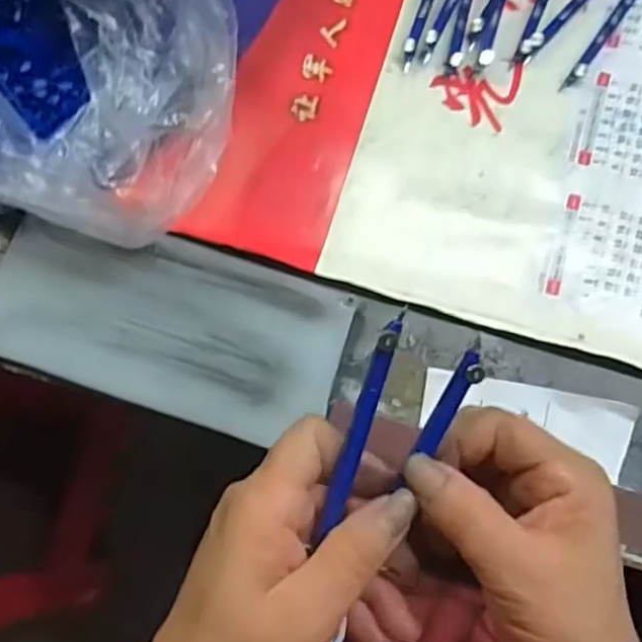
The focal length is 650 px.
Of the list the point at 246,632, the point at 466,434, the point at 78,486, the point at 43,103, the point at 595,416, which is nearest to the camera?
the point at 246,632

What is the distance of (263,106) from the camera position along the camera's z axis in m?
0.391

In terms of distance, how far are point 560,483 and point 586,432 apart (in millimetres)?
116

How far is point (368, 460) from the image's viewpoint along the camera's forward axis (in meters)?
0.263

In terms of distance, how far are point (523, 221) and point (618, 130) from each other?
8.5 cm

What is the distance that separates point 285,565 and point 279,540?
11 mm

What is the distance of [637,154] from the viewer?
38.2cm

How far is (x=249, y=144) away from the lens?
386mm

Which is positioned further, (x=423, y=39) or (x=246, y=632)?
(x=423, y=39)

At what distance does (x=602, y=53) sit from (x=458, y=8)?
0.092 meters

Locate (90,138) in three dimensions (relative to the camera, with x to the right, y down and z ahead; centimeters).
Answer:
(-12.8, -10.2, 36.3)

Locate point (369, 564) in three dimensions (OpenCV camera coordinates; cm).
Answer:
(1.8, 8.9, 23.9)

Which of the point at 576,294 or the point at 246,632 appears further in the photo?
the point at 576,294

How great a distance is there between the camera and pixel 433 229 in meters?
0.371

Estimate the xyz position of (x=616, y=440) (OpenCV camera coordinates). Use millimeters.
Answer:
(156, 63, 345)

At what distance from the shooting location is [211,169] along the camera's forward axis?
35.2cm

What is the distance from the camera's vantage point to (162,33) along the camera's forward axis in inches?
14.63

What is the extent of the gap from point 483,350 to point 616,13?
8.94 inches

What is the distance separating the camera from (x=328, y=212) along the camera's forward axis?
37.7 centimetres

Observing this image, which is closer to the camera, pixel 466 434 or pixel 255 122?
pixel 466 434

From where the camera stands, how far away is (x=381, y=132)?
0.388m

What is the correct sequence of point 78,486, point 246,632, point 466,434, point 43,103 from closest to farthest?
point 246,632
point 466,434
point 43,103
point 78,486
